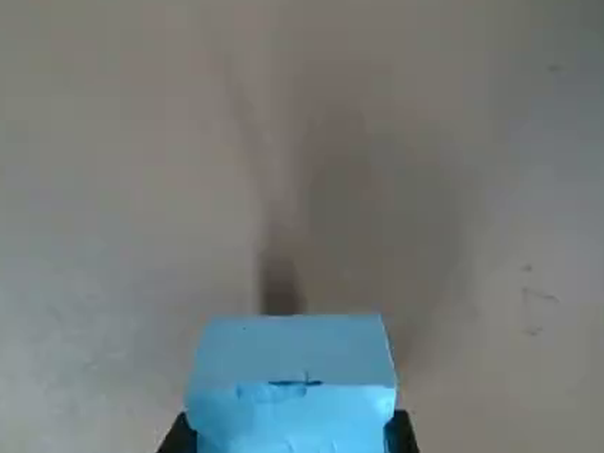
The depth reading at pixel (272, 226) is 0.22 m.
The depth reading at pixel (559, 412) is 0.24 m.
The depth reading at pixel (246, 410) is 0.13 m.
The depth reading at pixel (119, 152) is 0.22 m.
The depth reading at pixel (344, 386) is 0.13 m.
